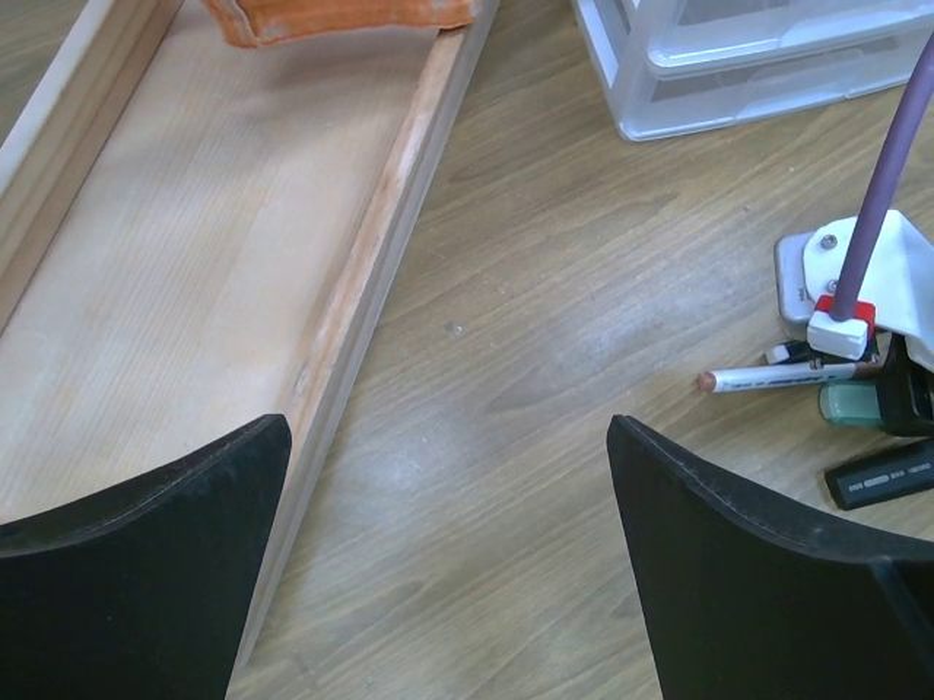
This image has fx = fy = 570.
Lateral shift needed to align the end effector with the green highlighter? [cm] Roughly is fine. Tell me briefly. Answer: Looks like 23 centimetres to the right.
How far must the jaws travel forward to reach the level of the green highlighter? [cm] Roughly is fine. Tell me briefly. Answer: 11 centimetres or so.
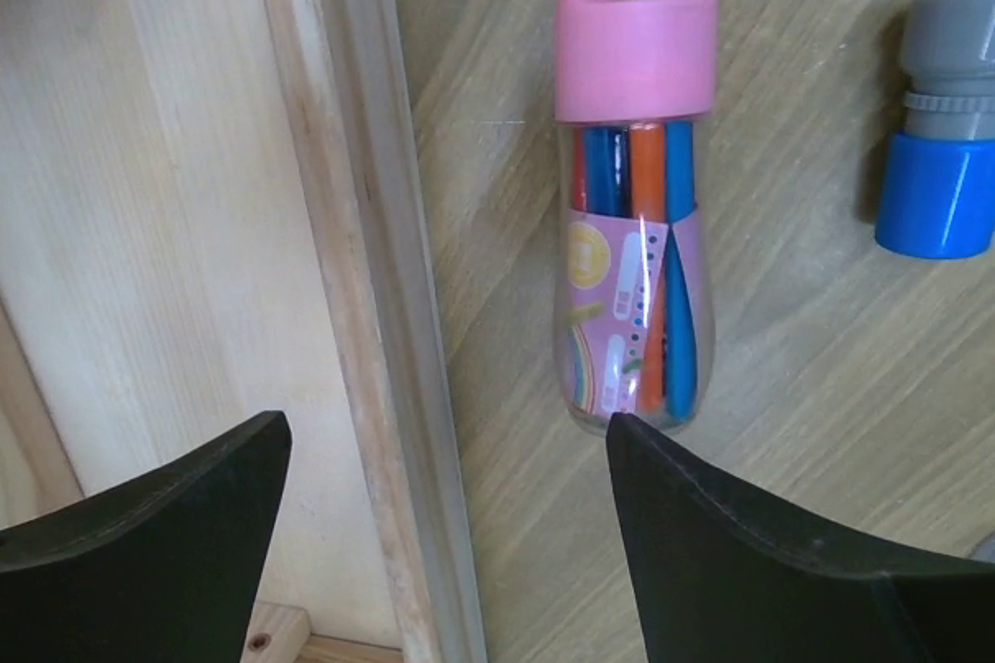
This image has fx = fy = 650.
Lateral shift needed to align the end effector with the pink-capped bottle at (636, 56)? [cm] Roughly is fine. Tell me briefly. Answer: Looks like 5 centimetres to the right.
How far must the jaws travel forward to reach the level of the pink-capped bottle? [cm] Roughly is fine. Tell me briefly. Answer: 7 centimetres or so.
